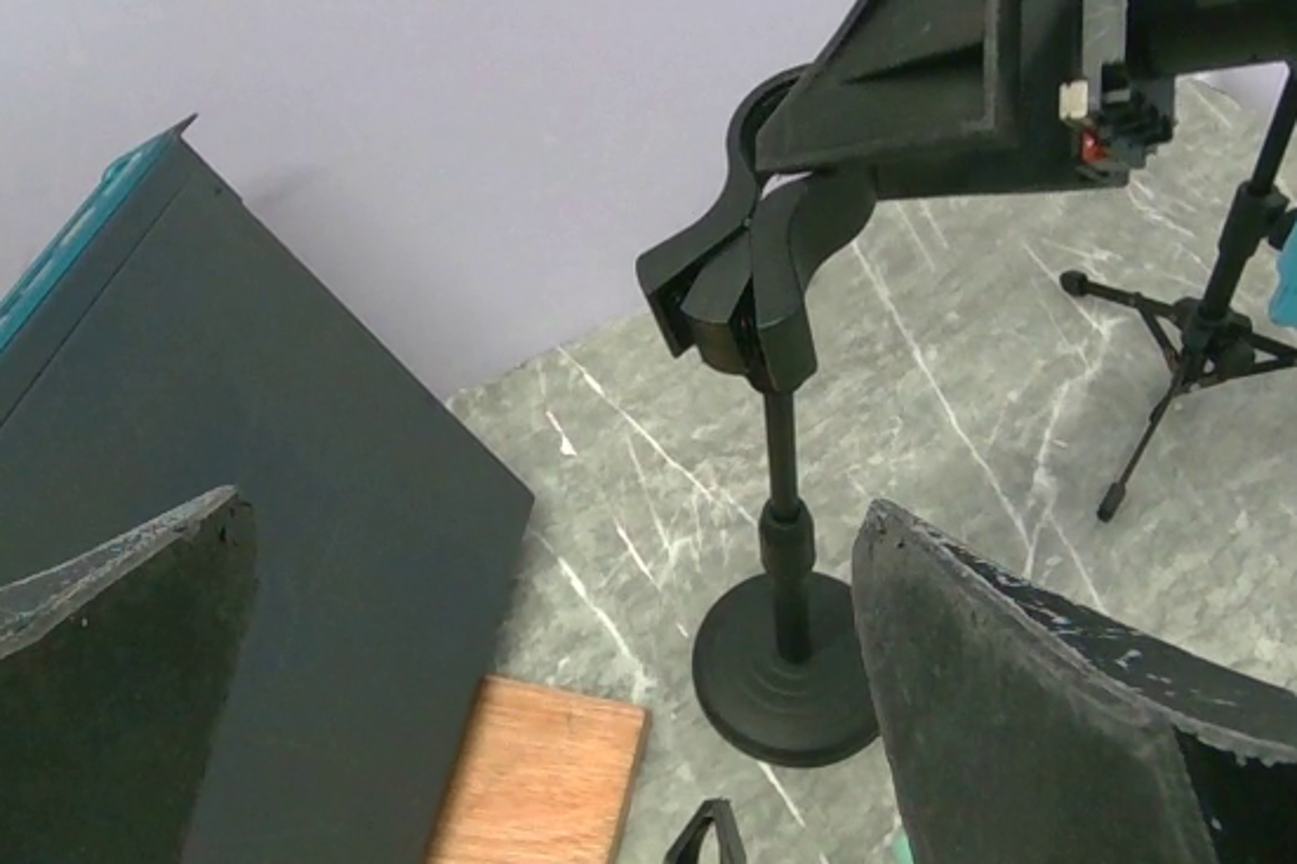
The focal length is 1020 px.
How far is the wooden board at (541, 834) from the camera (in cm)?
52.2
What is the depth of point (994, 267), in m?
0.720
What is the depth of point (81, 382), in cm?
39.2
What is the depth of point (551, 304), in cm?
72.1
